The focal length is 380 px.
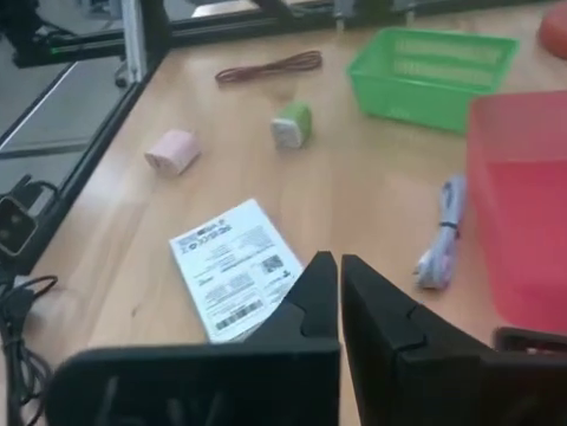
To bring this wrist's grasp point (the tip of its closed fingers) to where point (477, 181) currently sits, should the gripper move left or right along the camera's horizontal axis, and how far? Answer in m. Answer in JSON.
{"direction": "right", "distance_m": 0.132}

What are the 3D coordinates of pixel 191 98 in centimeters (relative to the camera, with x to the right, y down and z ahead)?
(-12.4, -15.6, 53.4)

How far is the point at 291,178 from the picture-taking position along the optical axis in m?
0.386

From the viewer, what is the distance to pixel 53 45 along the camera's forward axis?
697 mm

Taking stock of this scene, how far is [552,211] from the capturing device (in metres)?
0.298

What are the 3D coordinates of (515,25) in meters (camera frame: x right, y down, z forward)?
(0.327, -0.264, 0.515)

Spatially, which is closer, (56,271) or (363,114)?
(56,271)

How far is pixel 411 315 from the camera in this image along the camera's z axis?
6.9cm

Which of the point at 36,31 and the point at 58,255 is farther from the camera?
the point at 36,31

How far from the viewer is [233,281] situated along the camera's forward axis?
11.62 inches

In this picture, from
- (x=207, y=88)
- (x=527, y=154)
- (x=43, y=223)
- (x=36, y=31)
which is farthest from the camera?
(x=36, y=31)

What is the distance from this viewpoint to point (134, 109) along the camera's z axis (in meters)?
0.543

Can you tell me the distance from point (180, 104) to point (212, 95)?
1.77 inches

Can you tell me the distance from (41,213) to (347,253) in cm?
30.9

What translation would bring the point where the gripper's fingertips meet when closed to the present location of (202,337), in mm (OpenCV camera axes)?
(-76, 73, 176)

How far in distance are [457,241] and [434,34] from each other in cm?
26.1

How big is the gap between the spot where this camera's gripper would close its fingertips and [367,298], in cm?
3.1

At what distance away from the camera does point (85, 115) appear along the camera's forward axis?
7.844ft

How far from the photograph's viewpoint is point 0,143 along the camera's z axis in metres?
2.321

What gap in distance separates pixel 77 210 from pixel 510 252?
0.400m

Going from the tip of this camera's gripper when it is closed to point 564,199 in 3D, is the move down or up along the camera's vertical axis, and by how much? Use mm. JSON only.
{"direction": "up", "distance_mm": 30}

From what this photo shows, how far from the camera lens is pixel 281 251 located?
30.5cm

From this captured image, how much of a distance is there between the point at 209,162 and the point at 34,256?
0.188 meters

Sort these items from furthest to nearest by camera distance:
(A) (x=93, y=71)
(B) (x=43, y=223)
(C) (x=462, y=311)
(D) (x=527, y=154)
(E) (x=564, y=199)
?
(A) (x=93, y=71) > (B) (x=43, y=223) > (D) (x=527, y=154) > (E) (x=564, y=199) > (C) (x=462, y=311)

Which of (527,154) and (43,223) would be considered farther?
(43,223)

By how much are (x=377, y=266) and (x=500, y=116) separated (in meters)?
0.167

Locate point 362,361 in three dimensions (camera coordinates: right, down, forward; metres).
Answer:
(0.016, 0.031, 0.078)
